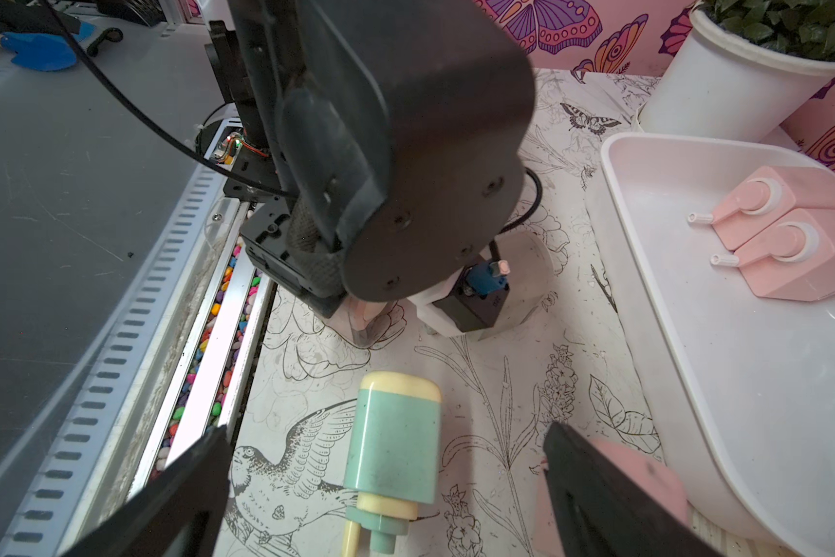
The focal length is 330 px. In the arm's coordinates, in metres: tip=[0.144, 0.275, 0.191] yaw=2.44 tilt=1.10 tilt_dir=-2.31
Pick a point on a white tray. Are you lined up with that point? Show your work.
White tray: at (751, 367)
Where the gripper would land if lowered straight down: (376, 480)
Offset right in the picture ~ 0.349 m
Offset up in the picture ~ 0.093 m
Picture right, in the arm's axes = (cos(yaw), sin(yaw)) = (cos(2.44), sin(2.44)) = (-0.764, 0.645)
Picture up, in the arm's axes = (-sin(yaw), cos(yaw)) = (-0.645, -0.764)
Move = offset right * picture right + offset up * picture up = 0.349 * (-0.764, 0.645) + 0.093 * (-0.645, -0.764) = (-0.327, 0.154) m
Goal = tip + move = (0.144, 0.275) + (-0.327, 0.154) = (-0.183, 0.429) m
Length of the move = sqrt((-0.327)**2 + 0.154**2) = 0.361 m
Lined up (within 0.02 m)? 0.361 >= 0.02, so no
